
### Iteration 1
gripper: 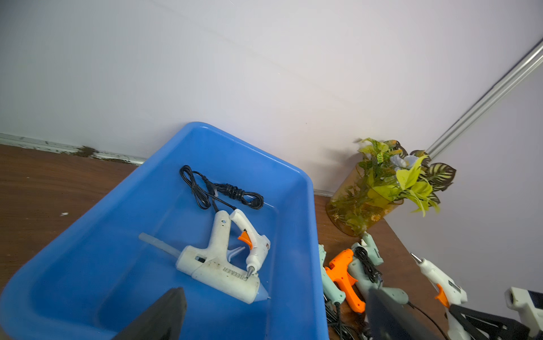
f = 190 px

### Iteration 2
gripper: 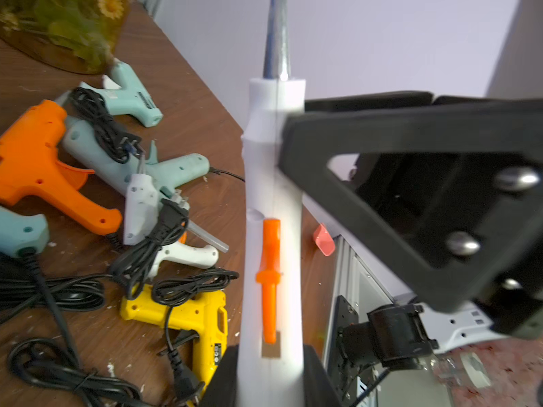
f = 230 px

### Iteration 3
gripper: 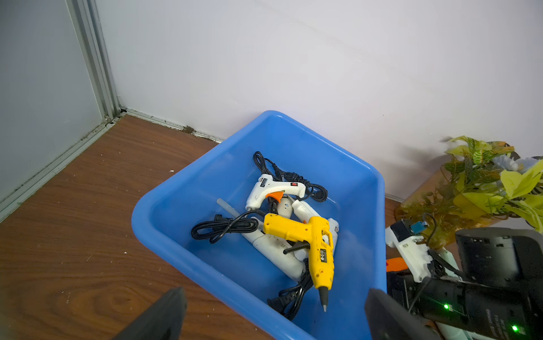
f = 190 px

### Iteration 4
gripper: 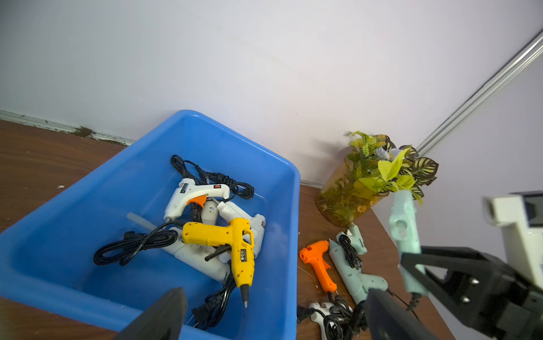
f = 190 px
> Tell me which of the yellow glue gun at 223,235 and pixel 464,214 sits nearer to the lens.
the yellow glue gun at 223,235
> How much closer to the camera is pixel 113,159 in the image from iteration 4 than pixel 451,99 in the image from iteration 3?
15.9 cm
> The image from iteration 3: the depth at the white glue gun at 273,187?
39.7 cm
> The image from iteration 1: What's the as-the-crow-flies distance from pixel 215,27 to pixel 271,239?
40.6 cm
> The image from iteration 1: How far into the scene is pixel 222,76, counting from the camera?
38.7 cm
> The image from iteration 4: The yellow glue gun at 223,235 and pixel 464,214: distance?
74.0 cm
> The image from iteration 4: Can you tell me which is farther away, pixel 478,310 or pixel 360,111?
pixel 360,111
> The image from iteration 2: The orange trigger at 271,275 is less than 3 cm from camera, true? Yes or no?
no
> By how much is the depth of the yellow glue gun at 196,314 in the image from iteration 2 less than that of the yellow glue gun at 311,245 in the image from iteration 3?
5.4 cm
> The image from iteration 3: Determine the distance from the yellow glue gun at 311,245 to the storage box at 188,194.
19.3 cm
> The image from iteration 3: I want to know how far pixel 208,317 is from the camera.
26.9 cm
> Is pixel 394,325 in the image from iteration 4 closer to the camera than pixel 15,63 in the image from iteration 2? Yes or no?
yes
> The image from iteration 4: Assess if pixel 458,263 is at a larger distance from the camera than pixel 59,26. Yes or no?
no
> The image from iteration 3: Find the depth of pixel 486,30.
34.9 cm
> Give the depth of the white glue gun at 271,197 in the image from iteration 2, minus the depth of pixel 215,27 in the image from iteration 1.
-25.9 cm
